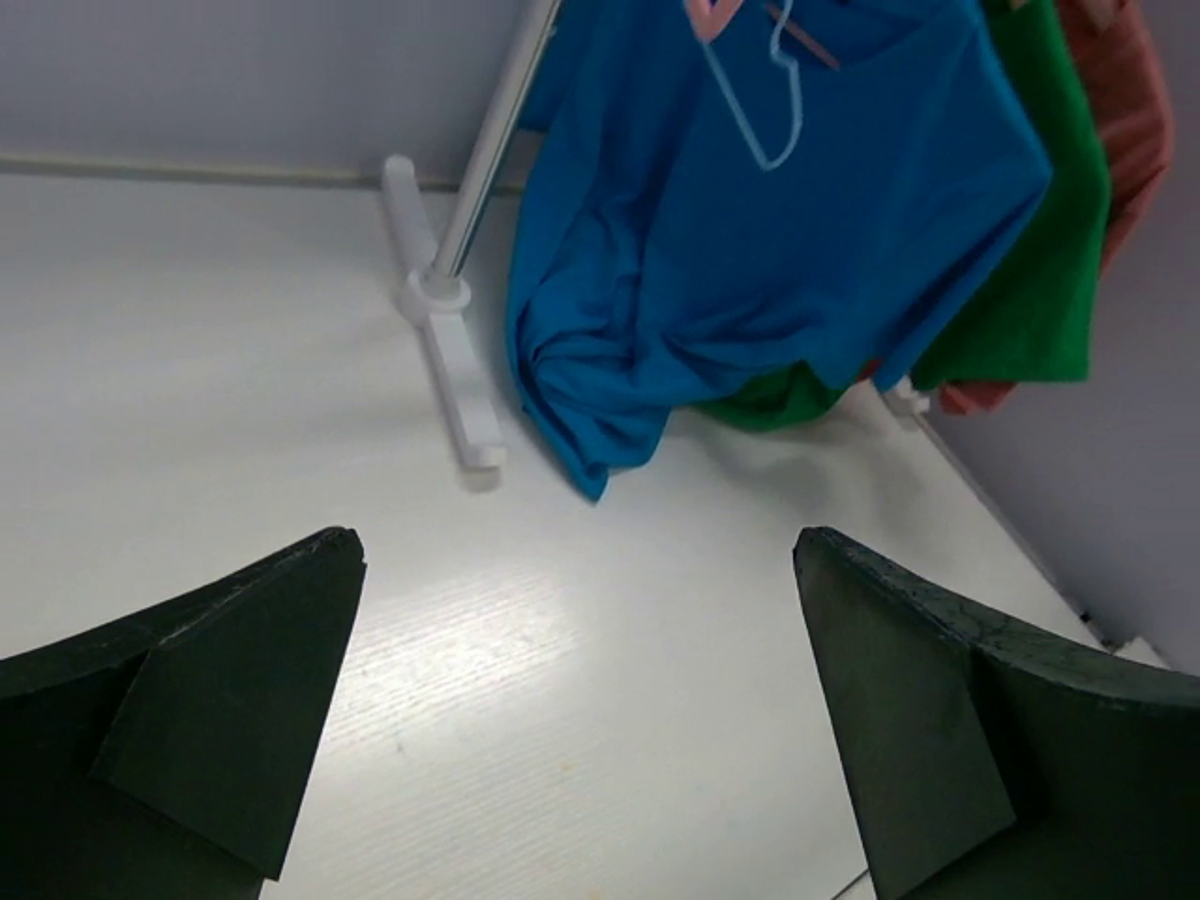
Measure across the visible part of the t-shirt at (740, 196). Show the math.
Real span ≈ 38.6 cm
Endpoints: (510, 285), (1011, 92)
Span in the image = sqrt((1011 - 510)^2 + (285 - 92)^2) = 537 px
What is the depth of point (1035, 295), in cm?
55.5
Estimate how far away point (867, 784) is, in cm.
11.4
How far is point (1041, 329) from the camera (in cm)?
55.5
